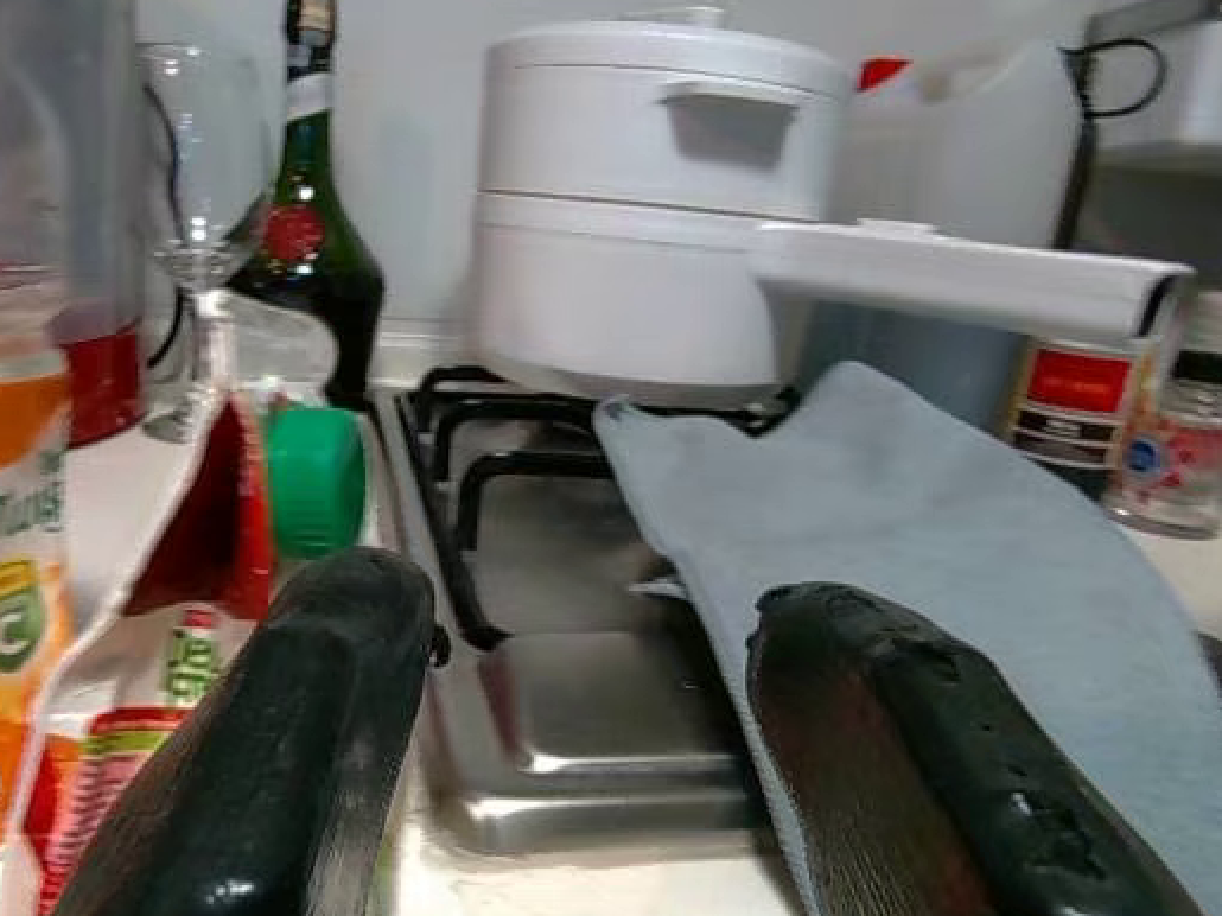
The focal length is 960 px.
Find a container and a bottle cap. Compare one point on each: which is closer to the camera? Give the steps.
Container: pixel (670, 115), depth: about 43.0 cm
Bottle cap: pixel (316, 466), depth: about 17.3 cm
Compare the depths: 17.3 < 43.0
Closer: bottle cap
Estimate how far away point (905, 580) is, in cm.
25.8
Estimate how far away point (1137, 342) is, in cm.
35.8
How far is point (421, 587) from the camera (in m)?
0.102
